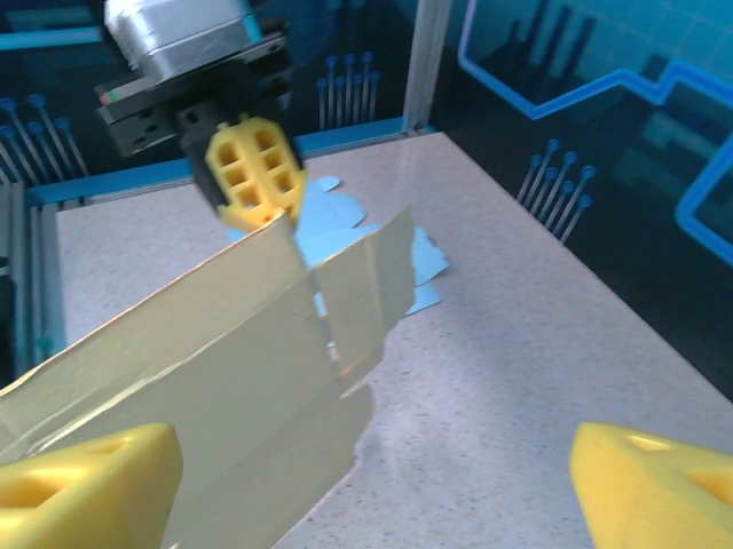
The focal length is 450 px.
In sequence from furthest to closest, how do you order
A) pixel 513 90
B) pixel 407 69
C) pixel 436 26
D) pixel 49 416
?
pixel 407 69, pixel 436 26, pixel 513 90, pixel 49 416

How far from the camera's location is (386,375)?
535 mm

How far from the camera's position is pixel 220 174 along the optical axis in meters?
0.22

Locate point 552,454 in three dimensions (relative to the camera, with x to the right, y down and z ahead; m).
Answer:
(0.201, 0.192, 0.485)

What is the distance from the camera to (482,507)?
444mm

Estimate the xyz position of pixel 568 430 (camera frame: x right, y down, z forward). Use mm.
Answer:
(227, 172, 505)

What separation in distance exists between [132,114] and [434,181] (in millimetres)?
651

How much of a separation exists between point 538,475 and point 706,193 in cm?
37.2

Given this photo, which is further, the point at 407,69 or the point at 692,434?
the point at 407,69

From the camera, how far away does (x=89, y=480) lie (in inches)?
2.66

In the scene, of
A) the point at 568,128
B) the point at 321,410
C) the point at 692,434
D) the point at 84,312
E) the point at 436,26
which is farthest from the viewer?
the point at 436,26

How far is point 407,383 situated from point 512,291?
0.22 m

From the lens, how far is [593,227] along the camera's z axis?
65.9 centimetres

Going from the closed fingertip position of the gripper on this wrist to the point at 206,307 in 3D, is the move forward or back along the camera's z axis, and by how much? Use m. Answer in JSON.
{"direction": "forward", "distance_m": 0.110}

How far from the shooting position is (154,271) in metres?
0.61

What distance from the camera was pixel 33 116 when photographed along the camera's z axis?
656 millimetres

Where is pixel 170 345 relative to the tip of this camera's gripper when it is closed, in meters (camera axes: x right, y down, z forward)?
(-0.088, -0.005, 0.101)

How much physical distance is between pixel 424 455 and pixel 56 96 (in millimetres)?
712

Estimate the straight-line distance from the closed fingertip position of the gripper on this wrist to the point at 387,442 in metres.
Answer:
0.41

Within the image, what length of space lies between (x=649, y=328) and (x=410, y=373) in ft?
1.15

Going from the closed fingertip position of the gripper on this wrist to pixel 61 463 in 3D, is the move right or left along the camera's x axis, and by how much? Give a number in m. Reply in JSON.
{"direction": "left", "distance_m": 0.052}

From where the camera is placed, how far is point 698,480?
0.07 m

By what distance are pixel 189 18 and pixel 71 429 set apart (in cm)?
15.7

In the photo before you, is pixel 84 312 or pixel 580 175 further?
pixel 580 175

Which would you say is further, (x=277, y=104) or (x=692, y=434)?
(x=692, y=434)

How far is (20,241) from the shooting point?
24.40 inches

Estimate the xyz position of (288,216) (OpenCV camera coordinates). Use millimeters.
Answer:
(-42, -33, 236)
